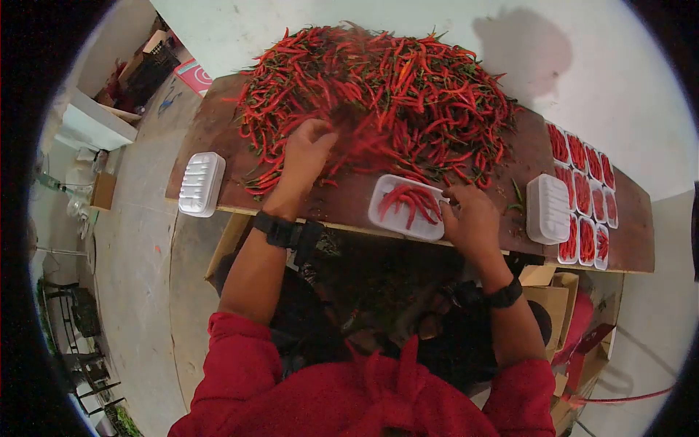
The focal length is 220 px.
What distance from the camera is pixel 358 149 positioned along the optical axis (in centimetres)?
39.2

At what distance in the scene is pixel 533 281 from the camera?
49.0 cm

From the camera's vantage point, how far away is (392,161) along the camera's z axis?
38.8cm

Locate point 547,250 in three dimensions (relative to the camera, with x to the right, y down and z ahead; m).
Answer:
(0.400, 0.044, 0.386)

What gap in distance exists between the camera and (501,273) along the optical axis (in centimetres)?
25.7

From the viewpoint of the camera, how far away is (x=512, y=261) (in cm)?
45.6

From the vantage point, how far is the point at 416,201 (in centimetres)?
38.1

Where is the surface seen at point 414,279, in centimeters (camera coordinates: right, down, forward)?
(14.5, 15.4, 69.7)

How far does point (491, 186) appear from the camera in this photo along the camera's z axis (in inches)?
15.52

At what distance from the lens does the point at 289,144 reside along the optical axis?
10.95 inches

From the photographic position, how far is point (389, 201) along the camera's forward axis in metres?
0.382

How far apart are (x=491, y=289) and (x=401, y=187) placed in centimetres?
22.5

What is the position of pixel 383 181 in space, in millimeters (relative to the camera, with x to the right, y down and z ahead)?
(24, -87, 384)
